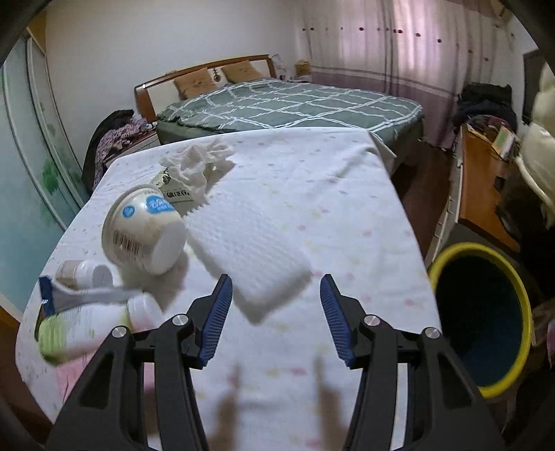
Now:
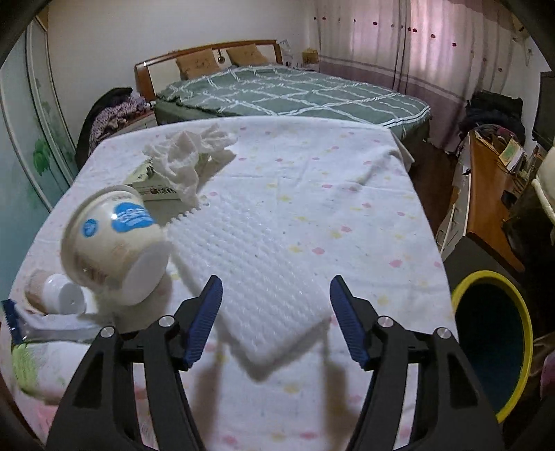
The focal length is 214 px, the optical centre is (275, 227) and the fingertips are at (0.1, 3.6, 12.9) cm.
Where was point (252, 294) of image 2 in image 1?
[250, 258]
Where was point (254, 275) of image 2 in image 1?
[252, 246]
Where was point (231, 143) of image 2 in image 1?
[231, 154]
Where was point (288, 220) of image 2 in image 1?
[278, 207]
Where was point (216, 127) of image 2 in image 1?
[217, 142]
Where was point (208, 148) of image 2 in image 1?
[213, 158]
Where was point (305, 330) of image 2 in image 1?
[293, 279]
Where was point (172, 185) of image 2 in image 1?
[185, 187]
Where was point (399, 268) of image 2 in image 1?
[371, 237]
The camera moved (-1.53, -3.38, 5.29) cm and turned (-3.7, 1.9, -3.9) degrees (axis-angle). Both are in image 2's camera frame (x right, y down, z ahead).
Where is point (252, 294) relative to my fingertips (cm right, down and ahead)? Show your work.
Same point in image 1: (250, 258)
Lens distortion: small
With the camera's turn undone = (250, 258) rotated by (3.7, -1.9, 3.9) degrees = (241, 242)
Shift in y = 242 − 294 = -52 px
Pixels from centre = 242 − 227 = 15 px
Depth = (focal length × move down − pixels from centre × move ahead) / shift = (214 × (-3.38) − 15 × 5.29) / (-52) = (-723.32 − 79.35) / (-52) = -802.67 / (-52) = 15.4 cm
Right of the camera ≈ -1.7 cm
Down from the camera ≈ 5.0 cm
From the fingertips = (right, down, depth) − fingertips = (-1.7, 5.0, 15.4) − (0.1, 3.6, 12.9) = (-1.8, 1.4, 2.5) cm
Between the fingers? no
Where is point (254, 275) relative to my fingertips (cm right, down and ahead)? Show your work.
Same point in image 1: (252, 246)
Lens distortion: small
With the camera's turn undone = (252, 246) rotated by (3.7, -1.9, 3.9) degrees = (244, 230)
Shift in y = 230 − 275 = -45 px
Pixels from centre = 230 − 227 = 3 px
Depth = (focal length × move down − pixels from centre × move ahead) / shift = (214 × (-3.38) − 3 × 5.29) / (-45) = (-723.32 − 15.87) / (-45) = -739.19 / (-45) = 16.4 cm
Right of the camera = (x − centre x) × depth / focal length = (254 − 275) × 16.4 / 214 = -1.6 cm
Down from the camera = (y − centre y) × depth / focal length = (275 − 227) × 16.4 / 214 = 3.7 cm
From the fingertips = (right, down, depth) − fingertips = (-1.6, 3.7, 16.4) − (0.1, 3.6, 12.9) = (-1.7, 0.1, 3.5) cm
Between the fingers? no
